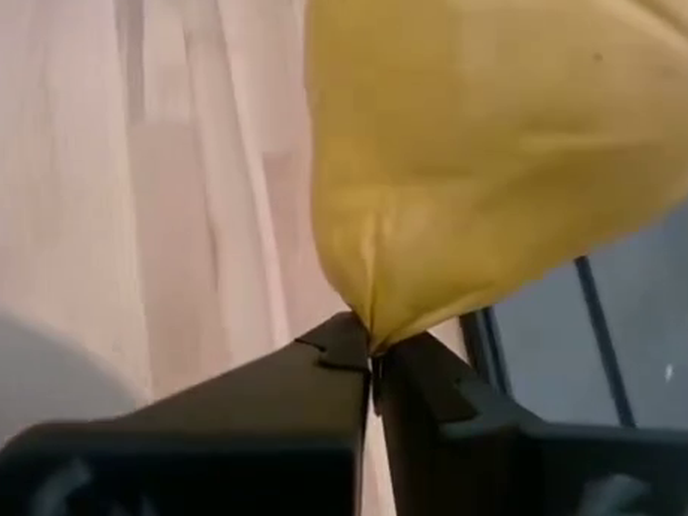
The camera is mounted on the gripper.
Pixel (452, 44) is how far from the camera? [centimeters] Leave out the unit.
9

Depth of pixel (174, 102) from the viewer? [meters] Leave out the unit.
0.31

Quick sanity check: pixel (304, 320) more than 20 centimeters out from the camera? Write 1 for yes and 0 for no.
1

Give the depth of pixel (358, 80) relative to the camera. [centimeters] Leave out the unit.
9

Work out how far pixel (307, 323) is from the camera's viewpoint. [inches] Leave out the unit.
12

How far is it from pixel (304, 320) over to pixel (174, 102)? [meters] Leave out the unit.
0.16

